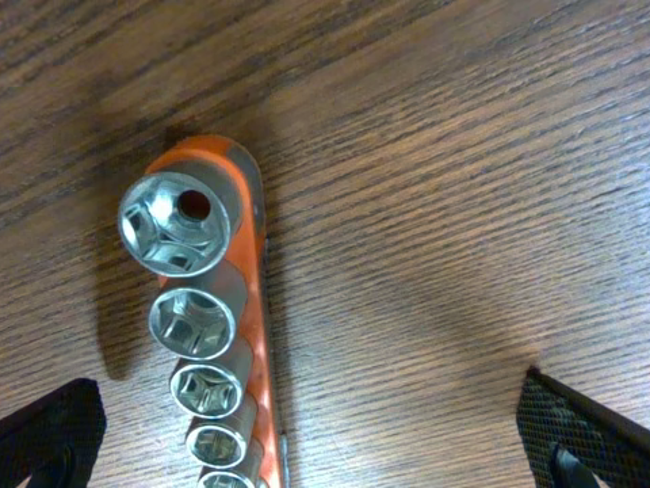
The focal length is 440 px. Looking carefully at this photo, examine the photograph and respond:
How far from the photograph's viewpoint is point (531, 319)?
0.09m

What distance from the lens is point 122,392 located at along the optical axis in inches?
4.05

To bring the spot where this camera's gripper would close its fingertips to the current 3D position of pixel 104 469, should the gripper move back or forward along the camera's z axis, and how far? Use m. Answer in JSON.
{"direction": "forward", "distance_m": 0.020}

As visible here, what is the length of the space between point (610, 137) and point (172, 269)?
7.3 centimetres

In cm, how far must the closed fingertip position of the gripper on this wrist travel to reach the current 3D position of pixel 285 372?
0.8

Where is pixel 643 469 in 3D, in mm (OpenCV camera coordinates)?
(45, 32, 63)

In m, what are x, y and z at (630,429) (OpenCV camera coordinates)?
(0.048, 0.029, 0.069)

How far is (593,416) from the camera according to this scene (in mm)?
73

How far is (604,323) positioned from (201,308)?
7.8 centimetres

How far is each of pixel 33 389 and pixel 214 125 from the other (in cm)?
8.1

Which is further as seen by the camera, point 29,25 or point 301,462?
point 301,462

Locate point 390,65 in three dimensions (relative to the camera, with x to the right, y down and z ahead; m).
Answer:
(0.010, -0.028, 0.070)

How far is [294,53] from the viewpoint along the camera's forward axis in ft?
0.23

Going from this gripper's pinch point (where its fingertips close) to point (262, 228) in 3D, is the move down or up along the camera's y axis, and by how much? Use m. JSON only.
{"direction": "up", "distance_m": 0.037}

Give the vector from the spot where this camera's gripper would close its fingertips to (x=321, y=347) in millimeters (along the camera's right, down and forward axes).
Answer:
(3, -12, -1)

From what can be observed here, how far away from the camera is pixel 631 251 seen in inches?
3.21

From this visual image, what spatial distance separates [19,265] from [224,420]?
2.12 inches

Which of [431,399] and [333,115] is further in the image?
[431,399]

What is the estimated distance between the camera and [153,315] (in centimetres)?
7.0

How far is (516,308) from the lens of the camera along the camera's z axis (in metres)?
0.09

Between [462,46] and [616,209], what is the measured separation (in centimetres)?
4.0

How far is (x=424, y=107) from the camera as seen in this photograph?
0.07 metres

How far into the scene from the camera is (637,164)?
0.246ft

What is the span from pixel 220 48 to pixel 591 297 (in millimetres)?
82
